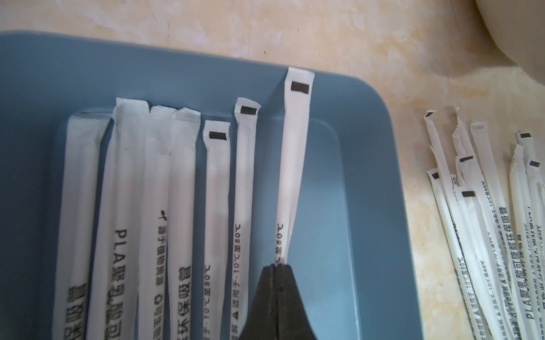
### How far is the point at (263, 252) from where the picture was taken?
about 11.6 centimetres

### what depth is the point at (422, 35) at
about 19.6 centimetres

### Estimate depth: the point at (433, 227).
about 16.4 centimetres

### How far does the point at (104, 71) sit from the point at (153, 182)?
about 5.0 centimetres

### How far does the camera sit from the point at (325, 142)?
about 14.2 centimetres

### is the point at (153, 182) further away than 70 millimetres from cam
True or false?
true

